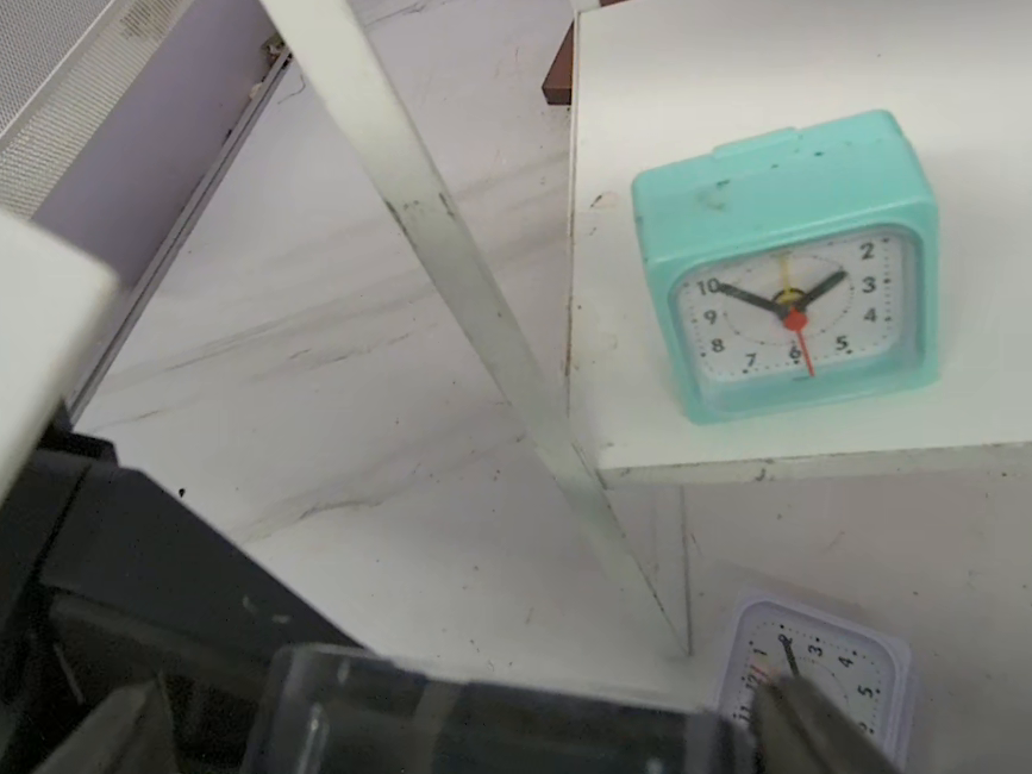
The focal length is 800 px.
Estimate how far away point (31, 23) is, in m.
0.58
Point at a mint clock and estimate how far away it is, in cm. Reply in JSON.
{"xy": [788, 229], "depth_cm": 16.7}
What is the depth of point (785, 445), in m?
0.20
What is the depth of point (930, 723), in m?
0.29
